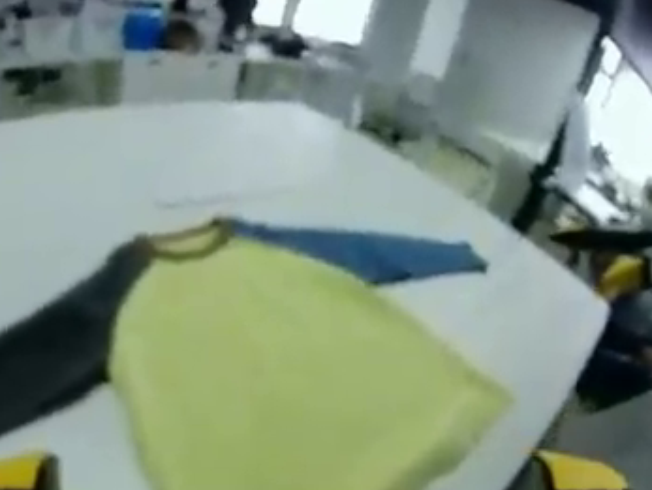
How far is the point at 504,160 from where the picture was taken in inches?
90.55

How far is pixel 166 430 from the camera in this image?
0.900ft

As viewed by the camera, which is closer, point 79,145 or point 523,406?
point 523,406

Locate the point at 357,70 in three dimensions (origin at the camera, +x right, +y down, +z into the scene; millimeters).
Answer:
(250, -1281, 2727)

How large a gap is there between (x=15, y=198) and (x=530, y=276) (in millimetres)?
924

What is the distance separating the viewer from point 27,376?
264 millimetres

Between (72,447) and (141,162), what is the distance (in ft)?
1.871

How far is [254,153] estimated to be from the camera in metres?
0.850

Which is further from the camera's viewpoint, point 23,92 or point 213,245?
point 23,92

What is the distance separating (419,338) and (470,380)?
0.263ft

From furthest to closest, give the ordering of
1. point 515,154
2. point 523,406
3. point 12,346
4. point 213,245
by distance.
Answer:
point 515,154, point 213,245, point 523,406, point 12,346

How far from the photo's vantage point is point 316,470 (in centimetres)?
28.4

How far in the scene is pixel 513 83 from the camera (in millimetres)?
4347

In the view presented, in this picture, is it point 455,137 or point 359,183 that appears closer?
point 359,183

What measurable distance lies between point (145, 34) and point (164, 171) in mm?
2016

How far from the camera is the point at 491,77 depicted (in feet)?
14.894

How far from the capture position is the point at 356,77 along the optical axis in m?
2.727

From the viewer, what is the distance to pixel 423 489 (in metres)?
0.294

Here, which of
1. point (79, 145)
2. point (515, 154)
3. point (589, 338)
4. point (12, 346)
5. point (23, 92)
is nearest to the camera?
point (12, 346)

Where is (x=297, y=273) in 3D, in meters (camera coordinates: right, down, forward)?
(-0.035, 0.035, 0.502)

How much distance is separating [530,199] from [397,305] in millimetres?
812

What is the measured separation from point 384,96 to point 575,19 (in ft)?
9.299

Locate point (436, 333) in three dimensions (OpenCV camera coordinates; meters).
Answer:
(0.142, 0.109, 0.486)
